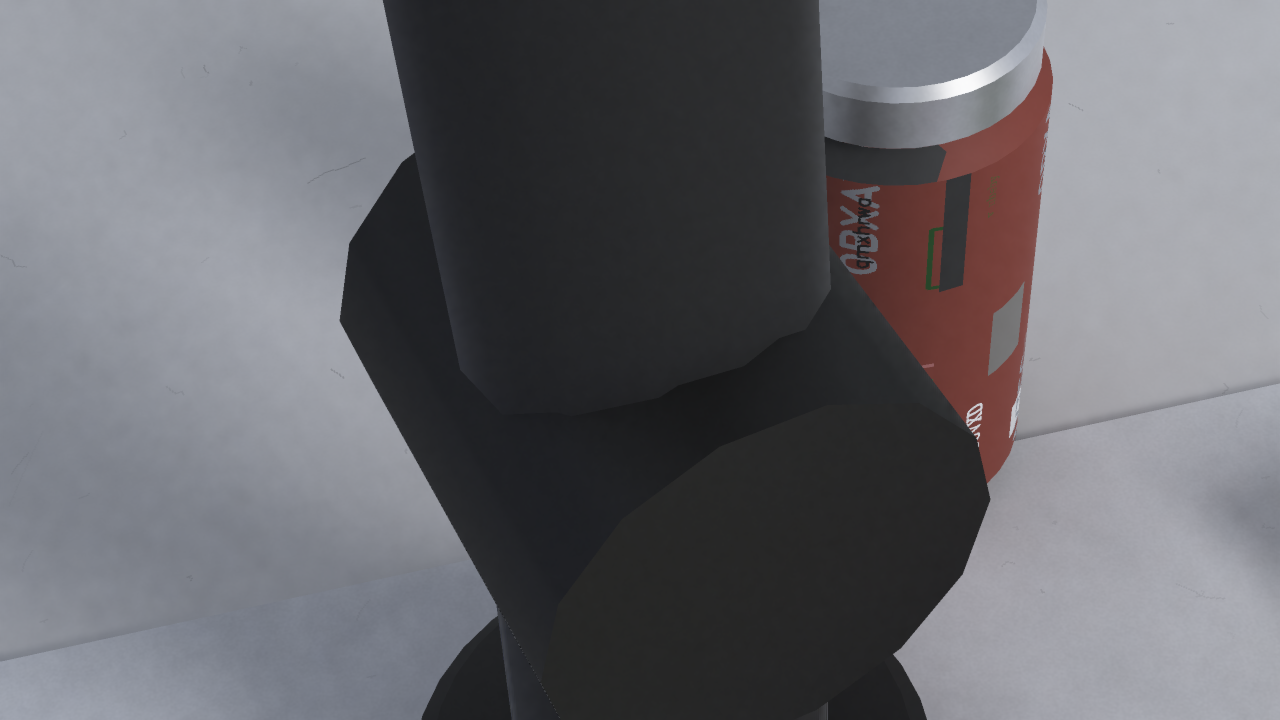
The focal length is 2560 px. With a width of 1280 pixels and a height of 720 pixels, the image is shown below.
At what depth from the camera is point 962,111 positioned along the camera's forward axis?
0.463 meters

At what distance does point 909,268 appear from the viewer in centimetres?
48.7

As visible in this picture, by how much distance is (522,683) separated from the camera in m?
0.430

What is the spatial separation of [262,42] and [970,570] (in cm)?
24.8

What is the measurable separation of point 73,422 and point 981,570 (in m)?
0.208

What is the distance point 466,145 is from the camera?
328 millimetres

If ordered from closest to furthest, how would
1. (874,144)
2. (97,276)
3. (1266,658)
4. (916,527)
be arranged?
1. (916,527)
2. (874,144)
3. (1266,658)
4. (97,276)

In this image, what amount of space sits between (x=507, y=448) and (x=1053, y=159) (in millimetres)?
293

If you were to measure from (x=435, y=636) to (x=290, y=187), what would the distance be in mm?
147

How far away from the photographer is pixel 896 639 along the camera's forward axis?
0.401 meters

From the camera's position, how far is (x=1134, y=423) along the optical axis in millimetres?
566

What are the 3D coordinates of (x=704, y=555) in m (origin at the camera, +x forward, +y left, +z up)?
(0.363, -0.009, -0.028)

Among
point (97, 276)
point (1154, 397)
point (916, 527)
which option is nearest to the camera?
point (916, 527)

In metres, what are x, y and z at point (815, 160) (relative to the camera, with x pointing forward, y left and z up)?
(0.351, -0.024, 0.027)

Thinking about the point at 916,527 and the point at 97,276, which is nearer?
the point at 916,527

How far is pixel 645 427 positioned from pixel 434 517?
0.697 feet

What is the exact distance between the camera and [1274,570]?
21.17 inches

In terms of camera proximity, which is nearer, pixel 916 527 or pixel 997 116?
pixel 916 527

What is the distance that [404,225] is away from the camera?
39.5 cm

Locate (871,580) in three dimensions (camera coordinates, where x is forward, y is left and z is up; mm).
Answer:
(387, -35, -33)

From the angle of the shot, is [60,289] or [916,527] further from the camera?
[60,289]

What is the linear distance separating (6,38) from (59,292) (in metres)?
0.098

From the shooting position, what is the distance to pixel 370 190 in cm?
63.1
